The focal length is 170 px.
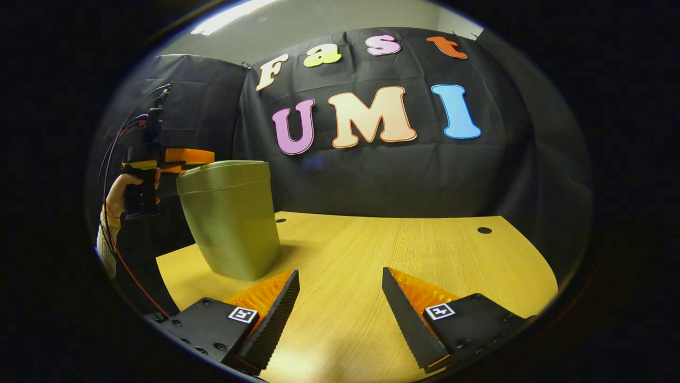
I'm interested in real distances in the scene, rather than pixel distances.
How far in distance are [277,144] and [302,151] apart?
7.38 inches

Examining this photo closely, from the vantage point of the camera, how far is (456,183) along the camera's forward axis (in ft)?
1.907

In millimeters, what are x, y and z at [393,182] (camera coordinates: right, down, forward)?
(222, -71, 694)

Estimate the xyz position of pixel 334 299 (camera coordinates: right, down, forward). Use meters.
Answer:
(-0.013, 0.234, 0.287)

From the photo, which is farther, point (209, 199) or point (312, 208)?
point (312, 208)

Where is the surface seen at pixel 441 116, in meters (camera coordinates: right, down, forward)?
(0.422, -0.386, 0.534)

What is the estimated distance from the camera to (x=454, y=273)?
0.973 ft

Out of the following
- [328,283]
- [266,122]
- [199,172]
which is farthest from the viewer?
[266,122]

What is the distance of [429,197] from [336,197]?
434mm

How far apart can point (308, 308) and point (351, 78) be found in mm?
991

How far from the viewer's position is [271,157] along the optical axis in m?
0.885

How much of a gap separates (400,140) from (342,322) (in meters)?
0.708

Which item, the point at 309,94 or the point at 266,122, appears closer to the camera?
the point at 309,94

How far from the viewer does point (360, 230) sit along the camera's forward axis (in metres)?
0.636

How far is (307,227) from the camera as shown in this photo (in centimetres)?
70.4

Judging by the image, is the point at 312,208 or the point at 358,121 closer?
the point at 358,121

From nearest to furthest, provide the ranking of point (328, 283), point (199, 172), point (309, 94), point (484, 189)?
point (199, 172)
point (328, 283)
point (484, 189)
point (309, 94)

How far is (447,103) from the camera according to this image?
504mm

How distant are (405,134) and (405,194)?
28.8cm

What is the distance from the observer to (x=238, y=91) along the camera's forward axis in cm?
82.7

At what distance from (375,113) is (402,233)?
0.571 meters

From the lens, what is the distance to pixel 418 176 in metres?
0.644

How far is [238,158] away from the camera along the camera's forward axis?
0.975 m
